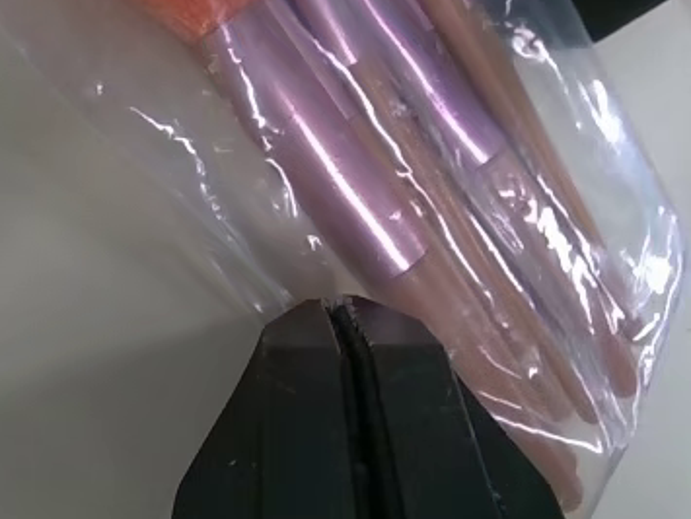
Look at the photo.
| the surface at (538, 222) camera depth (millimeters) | 128 |
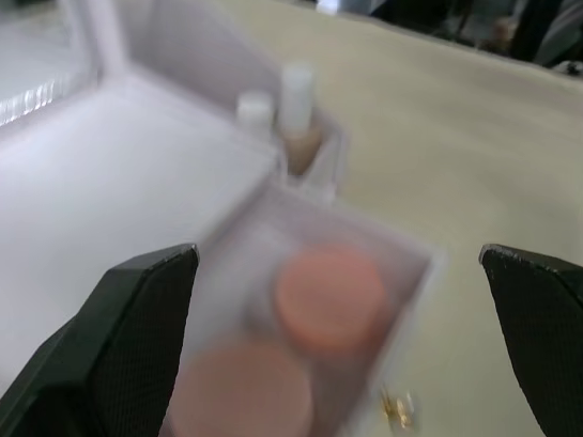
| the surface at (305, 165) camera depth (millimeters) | 326 |
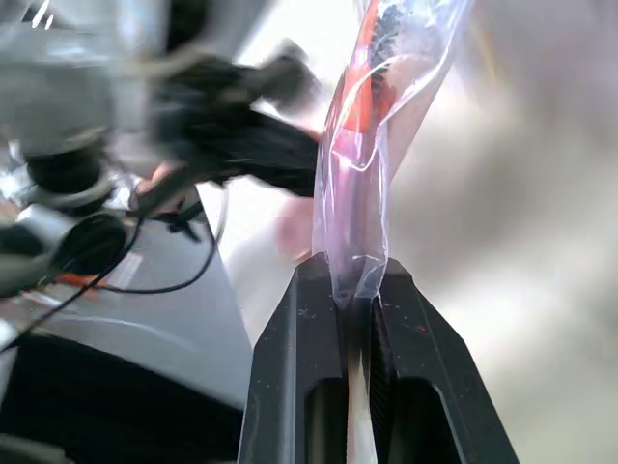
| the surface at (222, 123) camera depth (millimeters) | 164 |
